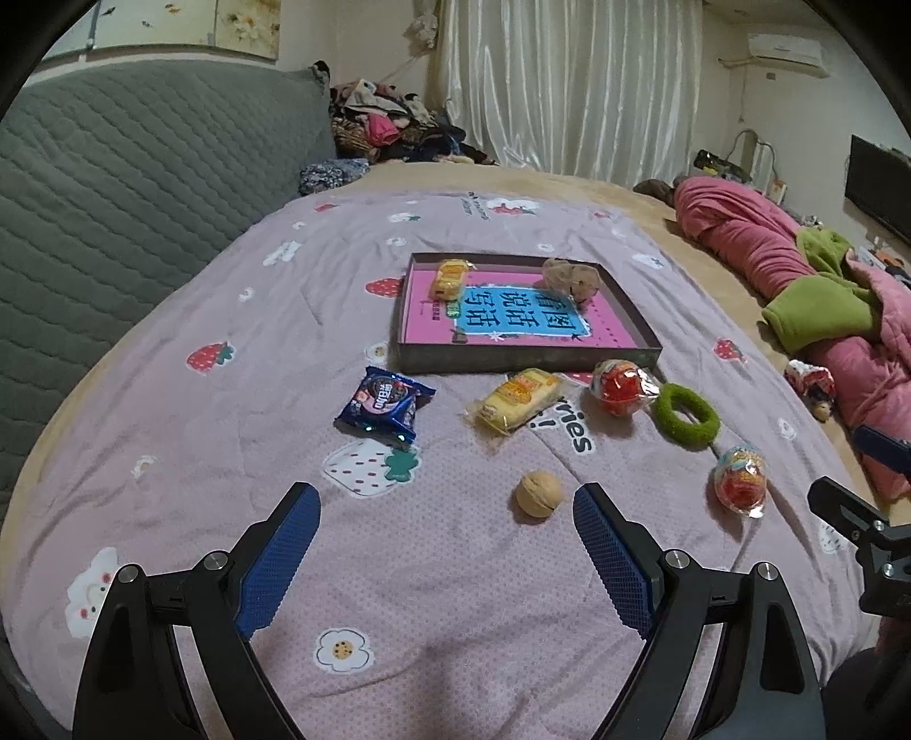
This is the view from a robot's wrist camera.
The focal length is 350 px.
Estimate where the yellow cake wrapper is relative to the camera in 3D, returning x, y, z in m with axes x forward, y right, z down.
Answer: (0.299, 0.056, 0.008)
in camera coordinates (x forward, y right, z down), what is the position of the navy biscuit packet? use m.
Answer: (0.289, -0.055, 0.014)
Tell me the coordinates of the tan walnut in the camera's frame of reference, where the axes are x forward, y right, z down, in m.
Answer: (0.232, 0.062, 0.072)
